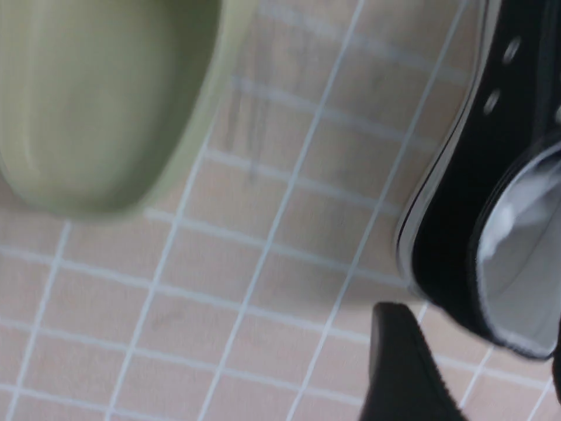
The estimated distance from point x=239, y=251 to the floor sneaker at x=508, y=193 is 13.1 cm.
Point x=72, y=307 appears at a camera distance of 26.9 cm.
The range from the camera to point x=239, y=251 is 27.3 cm.
